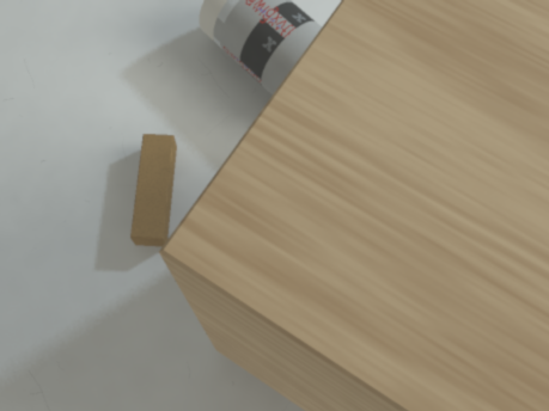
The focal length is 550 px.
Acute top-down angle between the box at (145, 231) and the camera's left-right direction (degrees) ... 88
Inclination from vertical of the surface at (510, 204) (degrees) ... 90
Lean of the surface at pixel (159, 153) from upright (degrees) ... 90
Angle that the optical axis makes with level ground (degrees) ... 71
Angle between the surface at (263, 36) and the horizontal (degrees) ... 32
